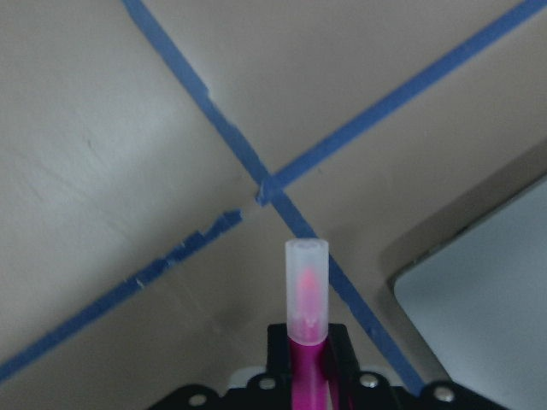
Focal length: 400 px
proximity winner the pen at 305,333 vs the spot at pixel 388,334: pen at 305,333
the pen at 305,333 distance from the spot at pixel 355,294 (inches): 4
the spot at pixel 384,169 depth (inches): 9
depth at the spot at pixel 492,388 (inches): 9
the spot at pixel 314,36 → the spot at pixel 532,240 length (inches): 7
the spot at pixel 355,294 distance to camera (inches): 9
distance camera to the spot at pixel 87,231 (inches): 9
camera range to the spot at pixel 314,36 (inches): 8
